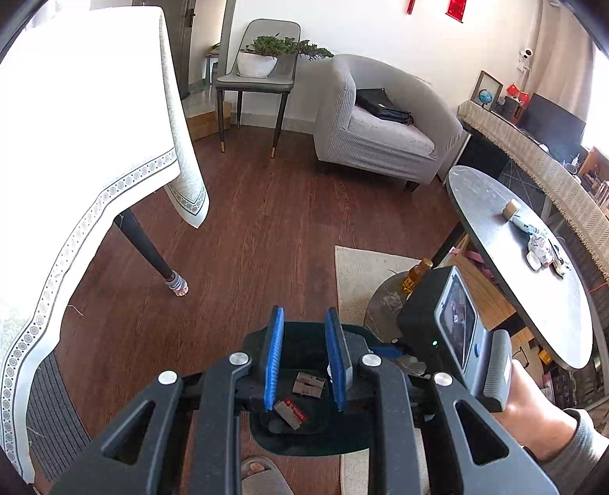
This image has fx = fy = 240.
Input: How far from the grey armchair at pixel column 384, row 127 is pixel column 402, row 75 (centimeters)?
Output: 60.4
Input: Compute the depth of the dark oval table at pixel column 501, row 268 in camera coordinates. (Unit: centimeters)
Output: 21.2
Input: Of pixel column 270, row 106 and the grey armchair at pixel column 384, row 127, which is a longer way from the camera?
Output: pixel column 270, row 106
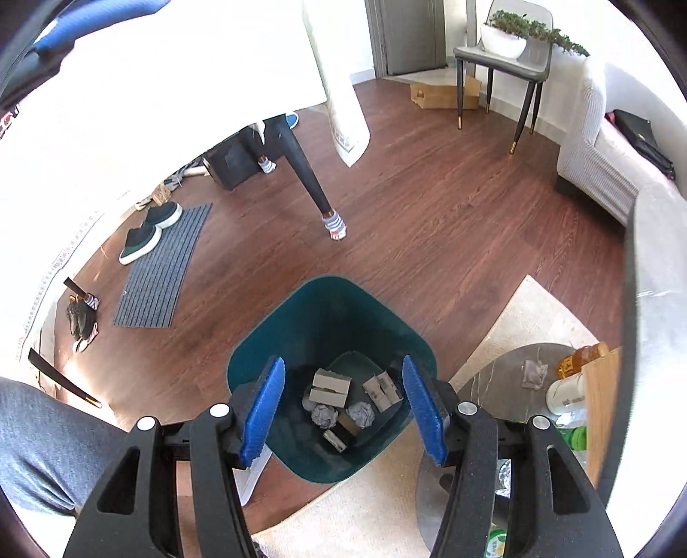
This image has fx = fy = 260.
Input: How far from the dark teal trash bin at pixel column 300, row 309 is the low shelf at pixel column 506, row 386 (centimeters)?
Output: 37.6
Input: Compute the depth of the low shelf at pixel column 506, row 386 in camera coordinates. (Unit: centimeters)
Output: 37.4
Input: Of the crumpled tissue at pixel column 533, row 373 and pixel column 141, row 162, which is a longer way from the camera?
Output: crumpled tissue at pixel column 533, row 373
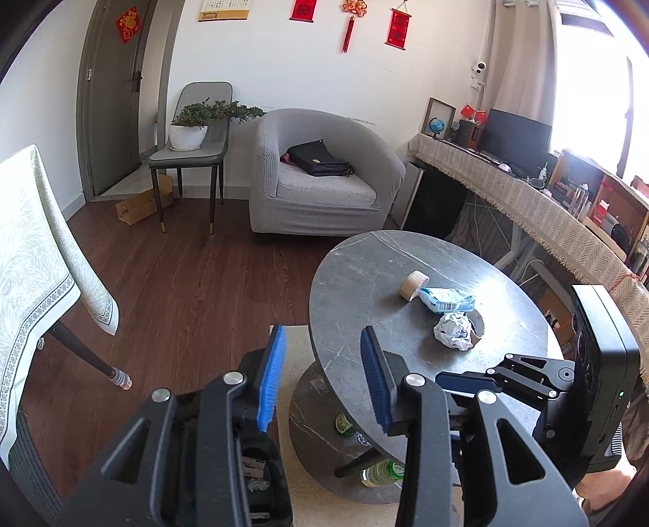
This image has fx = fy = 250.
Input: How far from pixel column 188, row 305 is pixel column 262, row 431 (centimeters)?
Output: 95.1
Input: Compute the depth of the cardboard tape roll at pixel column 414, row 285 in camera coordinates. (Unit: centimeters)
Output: 31.0
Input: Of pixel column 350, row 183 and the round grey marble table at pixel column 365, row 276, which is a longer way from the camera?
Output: pixel column 350, row 183
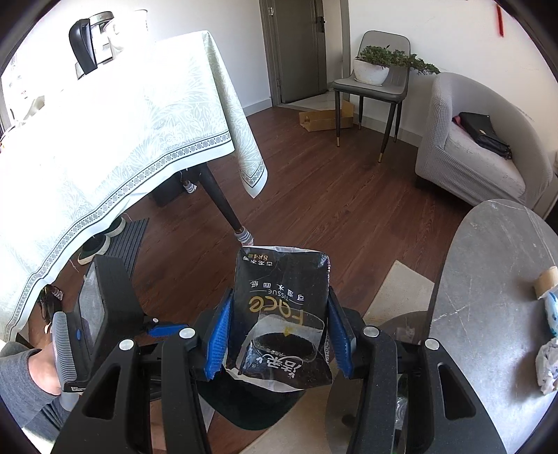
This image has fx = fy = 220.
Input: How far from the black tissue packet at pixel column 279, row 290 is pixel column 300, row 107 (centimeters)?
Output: 221.4
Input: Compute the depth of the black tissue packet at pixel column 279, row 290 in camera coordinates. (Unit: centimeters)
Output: 10.5
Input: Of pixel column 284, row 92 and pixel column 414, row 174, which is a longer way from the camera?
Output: pixel column 284, row 92
